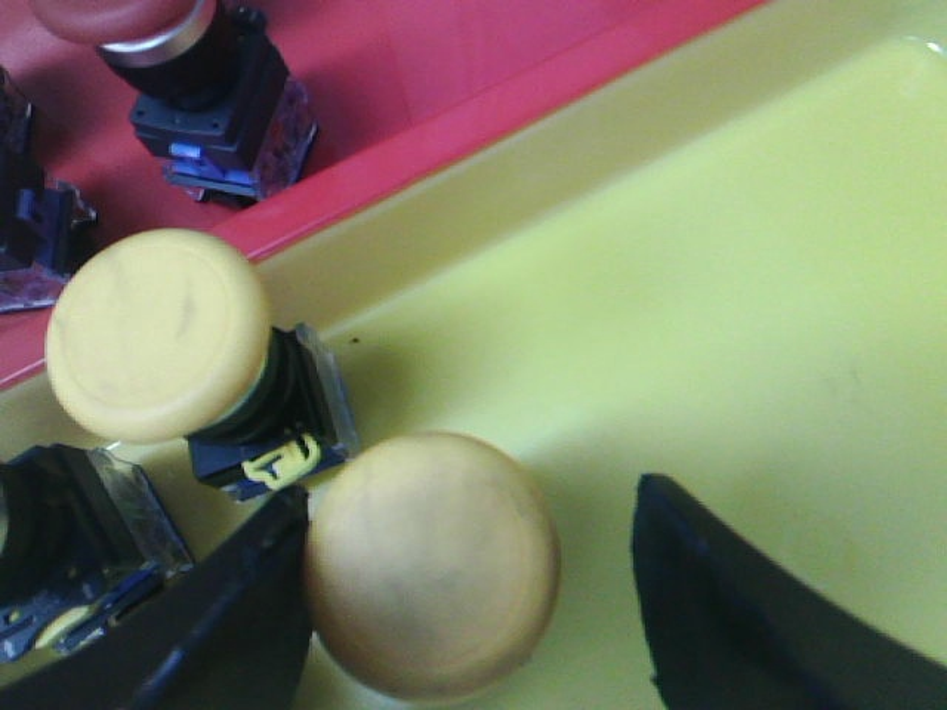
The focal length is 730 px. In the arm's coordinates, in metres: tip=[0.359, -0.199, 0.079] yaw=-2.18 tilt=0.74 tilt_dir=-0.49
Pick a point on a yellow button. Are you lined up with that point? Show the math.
Yellow button: at (159, 326)
Where the gripper would land if lowered vertically: (487, 537)
Error right in the image ~ -0.054 m
Error up in the image ~ 0.034 m
Image right, in the arm's axes = (cos(yaw), sin(yaw)) = (cos(-2.18), sin(-2.18)) = (-0.572, -0.820)
Image up, in the arm's axes = (-sin(yaw), cos(yaw)) = (0.820, -0.572)
Move = error right * image right + error up * image up = -0.054 * (-0.572, -0.820) + 0.034 * (0.820, -0.572) = (0.059, 0.025) m
New position = tip + move = (0.359, -0.199) + (0.059, 0.025) = (0.418, -0.174) m
Distance to move = sqrt(0.059**2 + 0.025**2) = 0.064 m
Lined up (within 0.02 m)? 0.064 >= 0.02, so no
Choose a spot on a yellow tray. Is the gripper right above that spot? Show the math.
Yellow tray: at (682, 280)
Where the gripper would land if lowered vertically: (487, 537)
Error right in the image ~ 0.048 m
Error up in the image ~ 0.074 m
Image right, in the arm's axes = (cos(yaw), sin(yaw)) = (cos(-2.18), sin(-2.18)) = (-0.572, -0.820)
Image up, in the arm's axes = (-sin(yaw), cos(yaw)) = (0.820, -0.572)
Move = error right * image right + error up * image up = 0.048 * (-0.572, -0.820) + 0.074 * (0.820, -0.572) = (0.033, -0.082) m
New position = tip + move = (0.359, -0.199) + (0.033, -0.082) = (0.392, -0.281) m
Distance to move = sqrt(0.033**2 + (-0.082)**2) = 0.088 m
Lined up (within 0.02 m)? 0.088 >= 0.02, so no
